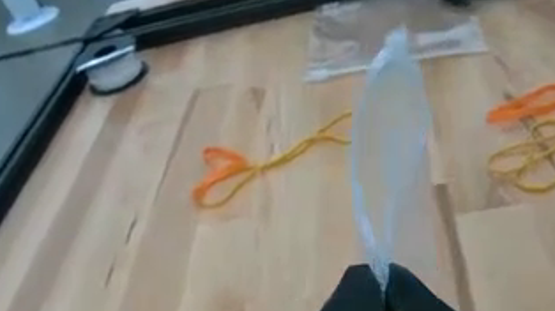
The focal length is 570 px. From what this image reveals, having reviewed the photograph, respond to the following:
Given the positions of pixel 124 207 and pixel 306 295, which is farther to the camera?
pixel 124 207

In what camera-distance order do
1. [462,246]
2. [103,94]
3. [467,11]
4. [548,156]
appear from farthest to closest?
[103,94] > [467,11] > [548,156] > [462,246]

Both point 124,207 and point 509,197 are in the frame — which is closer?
point 509,197

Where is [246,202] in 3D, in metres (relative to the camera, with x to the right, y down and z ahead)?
(-0.021, 0.035, 0.419)

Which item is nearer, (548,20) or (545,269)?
(545,269)

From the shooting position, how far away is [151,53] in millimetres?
681

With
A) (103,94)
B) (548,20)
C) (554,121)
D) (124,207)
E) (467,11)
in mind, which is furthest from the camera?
(103,94)

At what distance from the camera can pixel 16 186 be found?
52.5 centimetres

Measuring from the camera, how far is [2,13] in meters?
3.839

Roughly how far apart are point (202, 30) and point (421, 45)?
0.887 ft

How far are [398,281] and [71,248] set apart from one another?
1.265ft

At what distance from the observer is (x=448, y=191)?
0.366 m

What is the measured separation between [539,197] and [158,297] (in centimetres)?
24.8

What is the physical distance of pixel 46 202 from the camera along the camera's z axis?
0.498 meters

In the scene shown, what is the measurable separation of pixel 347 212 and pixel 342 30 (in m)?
0.265

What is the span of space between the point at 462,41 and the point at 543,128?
14.5cm

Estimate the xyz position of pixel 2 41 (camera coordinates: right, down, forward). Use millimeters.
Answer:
(-1531, -632, 3411)

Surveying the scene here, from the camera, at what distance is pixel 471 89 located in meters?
0.448

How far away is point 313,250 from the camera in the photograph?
0.362 metres

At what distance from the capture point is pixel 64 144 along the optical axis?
0.569m

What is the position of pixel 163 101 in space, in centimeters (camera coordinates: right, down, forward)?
(-11.0, -5.2, 58.1)

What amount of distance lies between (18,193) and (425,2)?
0.427 m

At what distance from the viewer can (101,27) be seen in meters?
0.727
